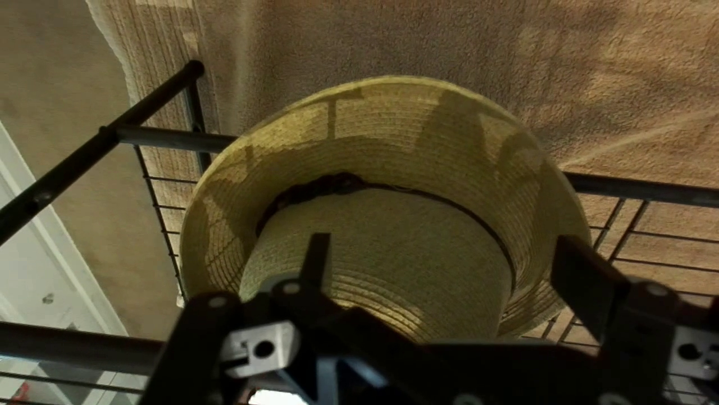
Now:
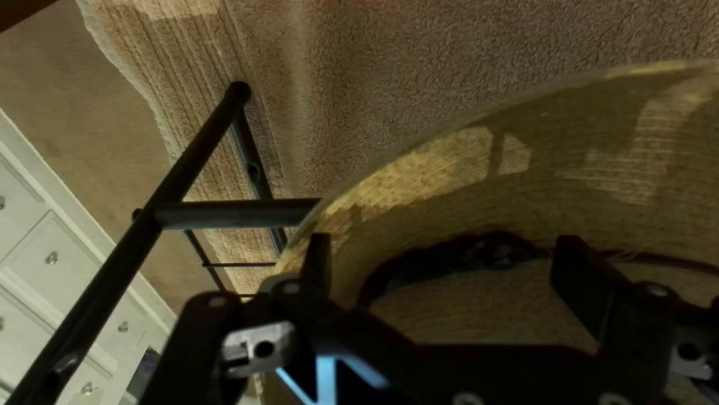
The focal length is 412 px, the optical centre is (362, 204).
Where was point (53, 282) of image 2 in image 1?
out of view
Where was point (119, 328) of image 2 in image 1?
[45, 299]
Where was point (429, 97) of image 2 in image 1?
hidden
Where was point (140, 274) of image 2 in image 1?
[77, 249]
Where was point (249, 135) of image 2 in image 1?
[198, 103]
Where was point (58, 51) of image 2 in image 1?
[36, 17]
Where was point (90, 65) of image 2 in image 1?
[66, 35]
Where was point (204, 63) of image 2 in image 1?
[171, 42]
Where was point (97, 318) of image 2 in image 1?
[68, 179]
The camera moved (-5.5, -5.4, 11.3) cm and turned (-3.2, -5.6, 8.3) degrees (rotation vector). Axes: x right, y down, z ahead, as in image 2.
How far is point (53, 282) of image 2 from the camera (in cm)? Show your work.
Match in image 1: out of view, so can't triangulate
Estimated depth ≈ 145.9 cm
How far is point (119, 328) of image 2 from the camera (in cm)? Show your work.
Match in image 1: (45, 299)
Lens distortion: small
Without the rotation = (45, 299) rotated by (3.2, 5.6, -8.3) degrees = (122, 308)
Parallax in y = 308 - 328 = -20 px
Pixels from centre = 308 - 204 = 104 px
Depth = (focal length × move down - pixels from centre × move ahead) / parallax = (412 × (-5.4) - 104 × 11.3) / (-20) = (-2224.8 - 1175.2) / (-20) = -3400 / (-20) = 170.0 cm
